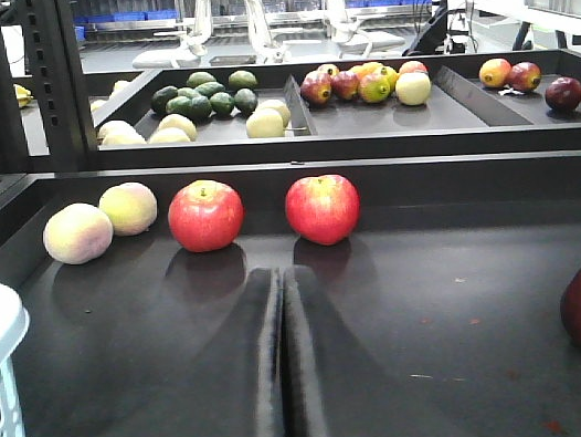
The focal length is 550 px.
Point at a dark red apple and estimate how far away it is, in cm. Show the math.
Pixel: (323, 204)
Edges: (286, 214), (359, 206)
Size in pixels = sqrt((359 - 286)^2 + (214 - 206)^2) = 73 px
True size ≈ 9.7 cm
Distance from the camera = focal length * true size / size in pixels = 550 * 9.7 / 73 = 73.1 cm
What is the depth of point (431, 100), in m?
1.370
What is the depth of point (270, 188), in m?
0.819
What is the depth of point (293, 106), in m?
1.308
